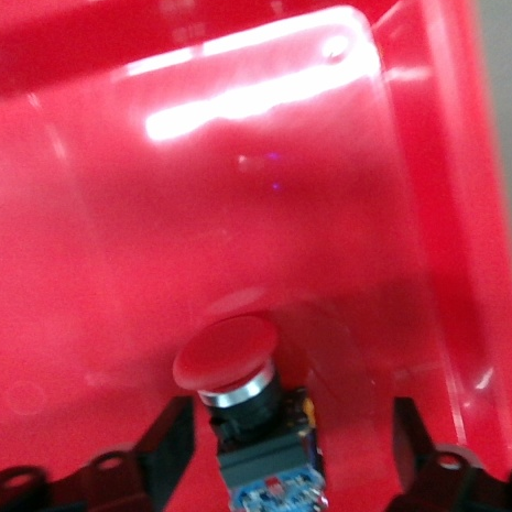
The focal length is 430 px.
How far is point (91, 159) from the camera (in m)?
0.15
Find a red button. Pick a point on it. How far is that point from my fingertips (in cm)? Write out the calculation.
Where the fingertips would meet: pixel (293, 413), depth: about 16.4 cm
Red button: pixel (226, 355), depth: about 15.3 cm
Ahead = object depth - fingertip depth = 15.3 - 16.4 = -1.1 cm
Right of the fingertips: about -2.4 cm
Down from the fingertips: about -2.5 cm
Straight-line distance = sqrt(ahead^2 + right^2 + down^2) = sqrt((-1.1)^2 + (-2.4)^2 + (-2.5)^2) = 3.6 cm
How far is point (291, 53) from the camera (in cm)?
14.7
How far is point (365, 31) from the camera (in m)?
0.15
